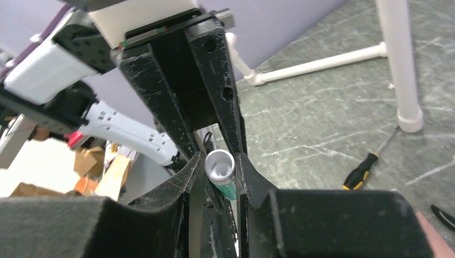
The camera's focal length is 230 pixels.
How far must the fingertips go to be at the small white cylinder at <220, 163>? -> About 0.2 inches.
